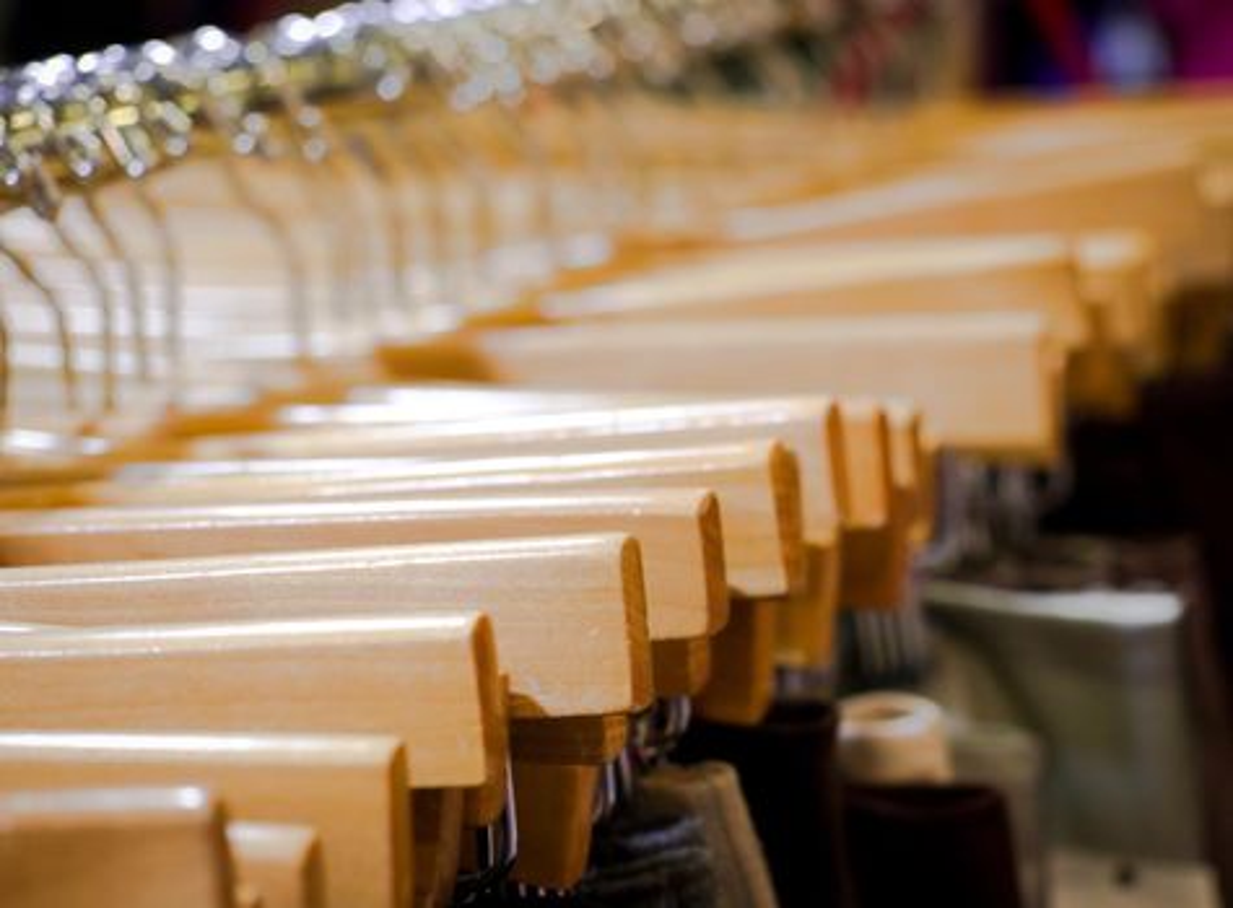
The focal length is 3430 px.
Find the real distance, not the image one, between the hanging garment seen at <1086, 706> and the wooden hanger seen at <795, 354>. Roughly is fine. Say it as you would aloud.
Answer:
Eight inches.
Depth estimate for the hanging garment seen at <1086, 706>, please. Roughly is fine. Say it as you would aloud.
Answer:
Forty-eight inches.
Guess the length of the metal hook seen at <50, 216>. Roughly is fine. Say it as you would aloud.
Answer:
Four inches.
